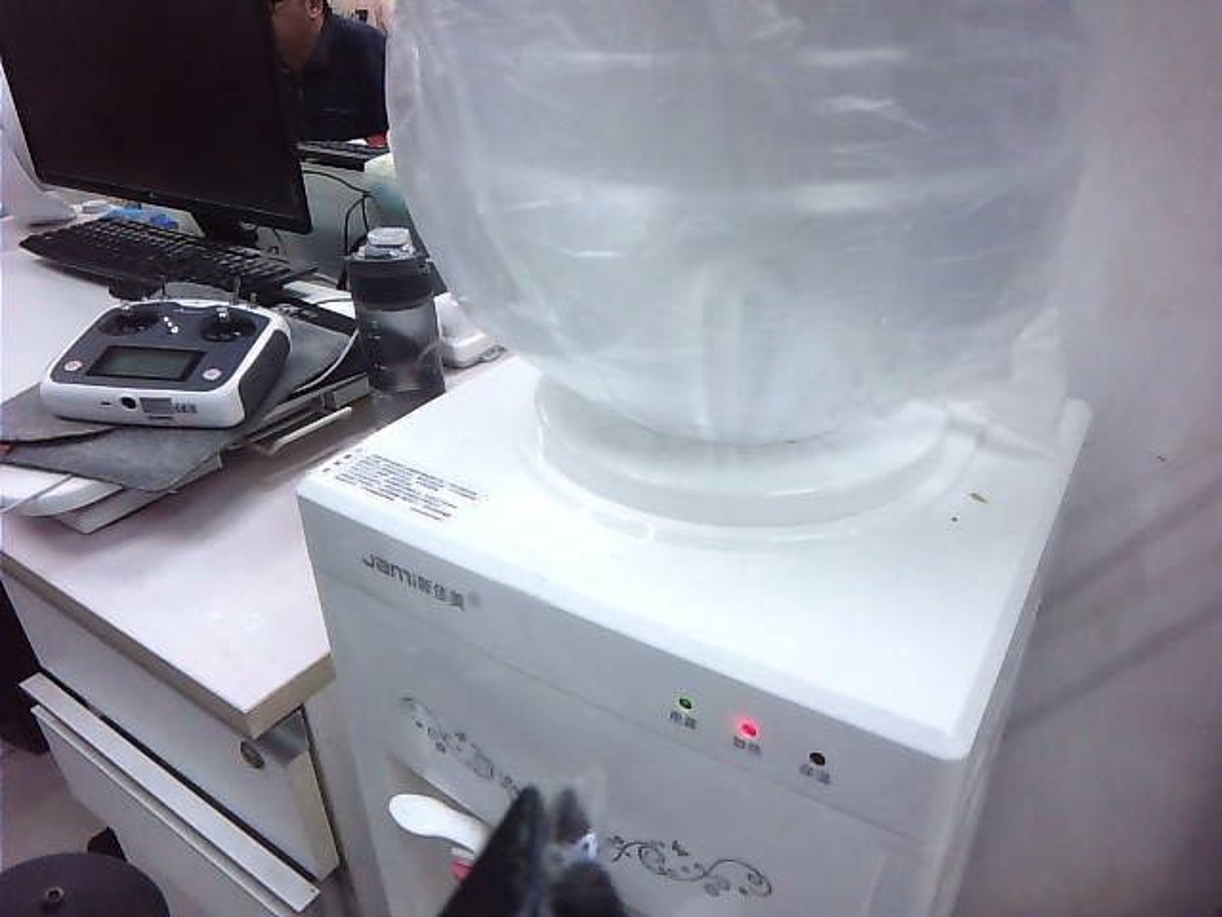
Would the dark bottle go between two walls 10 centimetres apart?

yep

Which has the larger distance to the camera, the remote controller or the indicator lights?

the remote controller

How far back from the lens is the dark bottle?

75.9 centimetres

